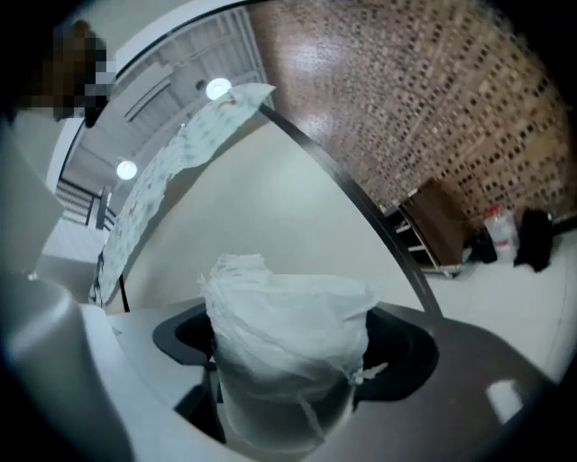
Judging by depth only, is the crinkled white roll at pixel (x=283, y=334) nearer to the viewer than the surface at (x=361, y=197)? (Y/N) Y.
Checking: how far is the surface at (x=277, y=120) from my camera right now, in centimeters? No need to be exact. About 28 centimeters.
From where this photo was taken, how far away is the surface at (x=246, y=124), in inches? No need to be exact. About 12 inches.
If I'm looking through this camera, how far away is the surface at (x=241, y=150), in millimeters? About 278 millimeters.
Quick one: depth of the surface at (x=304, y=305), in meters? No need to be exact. About 0.06 meters.
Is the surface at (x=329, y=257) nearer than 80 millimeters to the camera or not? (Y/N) N.
